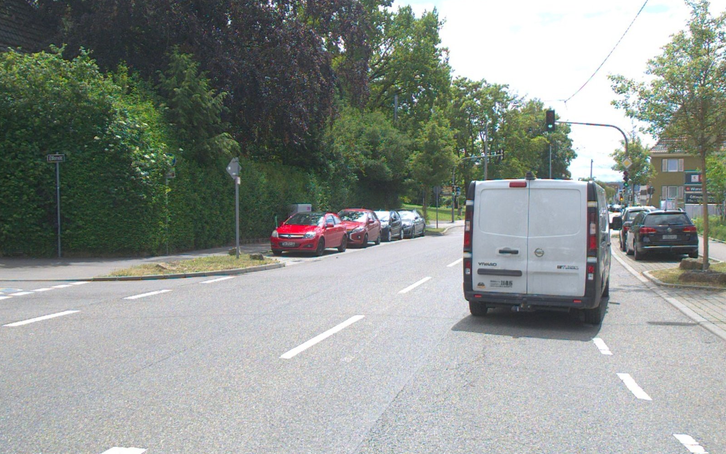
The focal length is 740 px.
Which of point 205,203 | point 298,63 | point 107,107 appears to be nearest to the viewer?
point 107,107

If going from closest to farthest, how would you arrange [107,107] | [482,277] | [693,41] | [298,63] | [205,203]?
[482,277], [693,41], [107,107], [205,203], [298,63]

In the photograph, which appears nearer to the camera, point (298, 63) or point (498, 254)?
point (498, 254)

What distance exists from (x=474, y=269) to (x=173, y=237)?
15404mm

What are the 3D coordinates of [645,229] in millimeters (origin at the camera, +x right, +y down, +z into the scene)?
(8337, 66, 21810)

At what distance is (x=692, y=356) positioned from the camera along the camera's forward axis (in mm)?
8121

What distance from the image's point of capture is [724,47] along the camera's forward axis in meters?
16.3

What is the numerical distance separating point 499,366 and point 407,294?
583 centimetres

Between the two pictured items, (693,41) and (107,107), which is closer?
(693,41)

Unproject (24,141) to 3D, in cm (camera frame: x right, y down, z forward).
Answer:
(-943, -228, 2039)

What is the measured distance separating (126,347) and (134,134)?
15.1m

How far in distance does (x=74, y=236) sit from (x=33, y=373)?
48.9ft

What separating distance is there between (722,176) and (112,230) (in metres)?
24.6

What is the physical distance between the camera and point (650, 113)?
16759 millimetres

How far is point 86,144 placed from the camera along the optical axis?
21.3 meters

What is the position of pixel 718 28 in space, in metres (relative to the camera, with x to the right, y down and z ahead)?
(7.91, -4.20, 16.38)

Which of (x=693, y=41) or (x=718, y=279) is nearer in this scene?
(x=718, y=279)

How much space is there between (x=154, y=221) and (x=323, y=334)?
14819 mm

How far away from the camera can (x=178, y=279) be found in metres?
16.9

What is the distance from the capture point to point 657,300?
1308cm

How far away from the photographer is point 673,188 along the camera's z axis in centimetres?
7820

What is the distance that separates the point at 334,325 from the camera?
9707mm

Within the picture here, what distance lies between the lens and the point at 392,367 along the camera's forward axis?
7210mm
